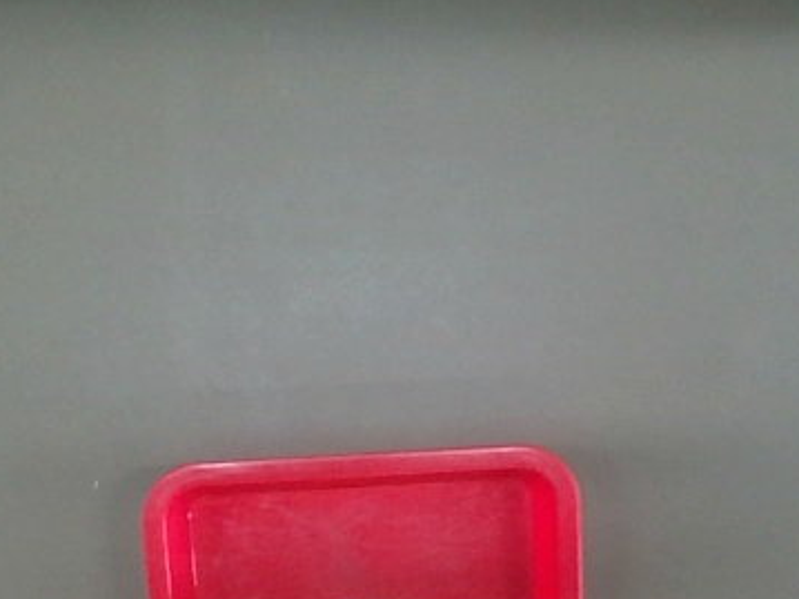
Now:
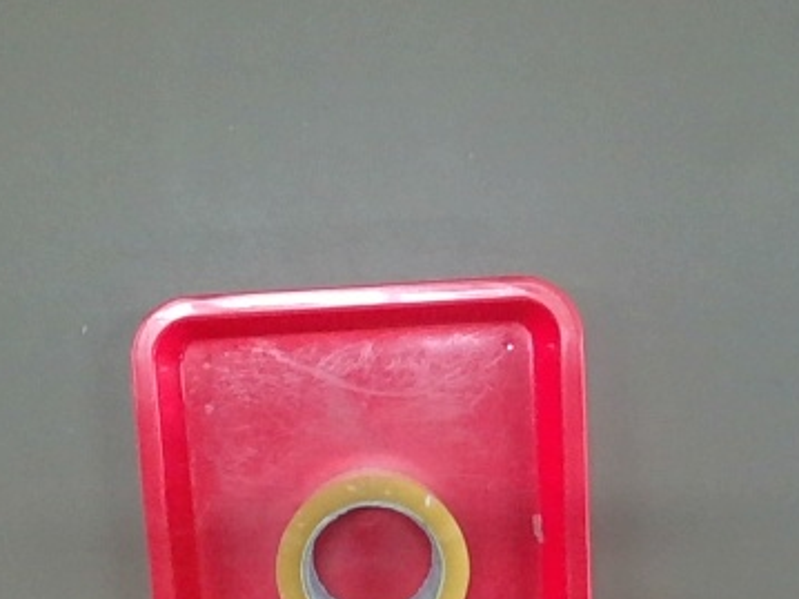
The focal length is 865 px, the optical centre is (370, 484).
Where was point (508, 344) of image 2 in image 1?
[508, 500]
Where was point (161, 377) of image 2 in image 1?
[171, 533]
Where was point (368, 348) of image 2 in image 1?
[371, 504]
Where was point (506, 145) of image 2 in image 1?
[506, 312]
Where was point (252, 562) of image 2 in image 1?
out of view
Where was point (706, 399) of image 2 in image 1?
[698, 553]
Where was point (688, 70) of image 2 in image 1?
[684, 240]
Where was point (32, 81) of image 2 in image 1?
[45, 247]
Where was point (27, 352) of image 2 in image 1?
[41, 507]
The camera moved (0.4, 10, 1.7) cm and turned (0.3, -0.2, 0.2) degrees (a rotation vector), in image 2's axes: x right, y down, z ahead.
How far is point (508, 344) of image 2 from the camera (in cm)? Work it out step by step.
Match in image 1: (508, 500)
Lens distortion: small
With the camera's turn undone = (508, 500) rotated by (-0.3, 0.2, -0.2) degrees = (511, 504)
Shift in y = 504 − 344 = 160 px
Pixels from centre = 504 − 484 = 20 px
Depth = (focal length × move down − pixels from centre × move ahead) / shift = (865 × 10 − 20 × 1.7) / 160 = (8650 − 34) / 160 = 8616 / 160 = 53.9 cm
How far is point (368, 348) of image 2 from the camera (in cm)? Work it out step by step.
Match in image 1: (371, 504)
Lens distortion: small
With the camera's turn undone = (371, 504) rotated by (-0.3, 0.2, -0.2) degrees = (374, 509)
Shift in y = 509 − 348 = 161 px
Pixels from centre = 509 − 484 = 25 px
Depth = (focal length × move down − pixels from centre × move ahead) / shift = (865 × 10 − 25 × 1.7) / 161 = (8650 − 42.5) / 161 = 8607.5 / 161 = 53.5 cm
